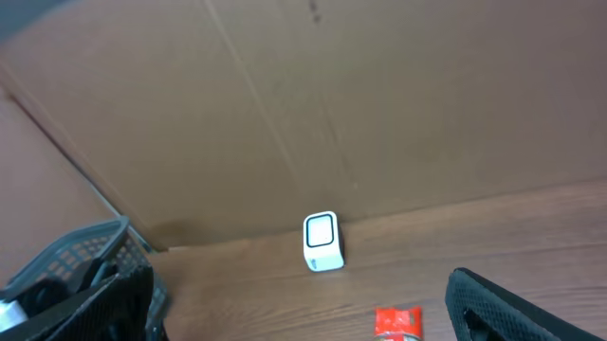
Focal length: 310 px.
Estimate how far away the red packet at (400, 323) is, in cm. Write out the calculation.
Real size ≈ 7.9 cm
Opposite edges: (376, 323), (421, 323)
Apparent size = 421 - 376 = 45 px
Distance from the camera = focal length × real size / apparent size = 310 × 7.9 / 45 = 54.4 cm
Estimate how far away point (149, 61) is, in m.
0.721
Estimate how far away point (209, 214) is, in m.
0.992
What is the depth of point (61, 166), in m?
1.001
